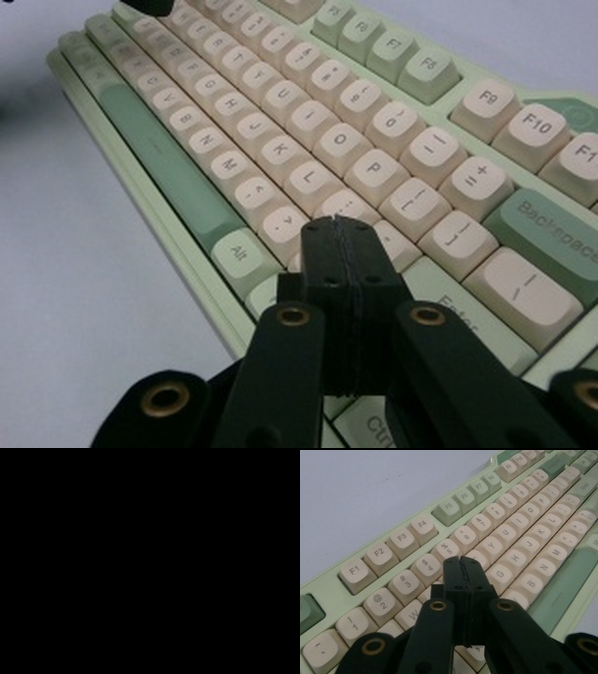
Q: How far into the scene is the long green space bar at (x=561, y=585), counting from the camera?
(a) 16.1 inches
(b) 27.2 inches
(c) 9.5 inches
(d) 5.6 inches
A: d
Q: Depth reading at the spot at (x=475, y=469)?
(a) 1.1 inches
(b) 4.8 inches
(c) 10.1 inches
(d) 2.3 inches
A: c
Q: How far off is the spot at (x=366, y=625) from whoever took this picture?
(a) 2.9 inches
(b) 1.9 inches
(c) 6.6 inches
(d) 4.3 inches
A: d
